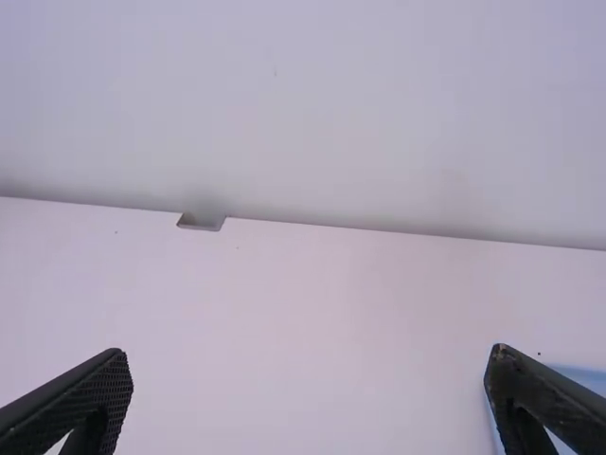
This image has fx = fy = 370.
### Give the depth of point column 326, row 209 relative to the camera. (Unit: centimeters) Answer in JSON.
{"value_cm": 52.6}

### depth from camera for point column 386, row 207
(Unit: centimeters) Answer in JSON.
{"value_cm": 50.6}

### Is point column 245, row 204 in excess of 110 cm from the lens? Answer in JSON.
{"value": false}

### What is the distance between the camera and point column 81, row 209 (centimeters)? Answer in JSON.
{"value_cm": 55.7}

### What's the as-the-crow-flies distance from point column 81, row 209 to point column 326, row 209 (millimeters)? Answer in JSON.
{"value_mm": 369}

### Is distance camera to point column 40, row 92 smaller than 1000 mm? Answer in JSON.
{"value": true}

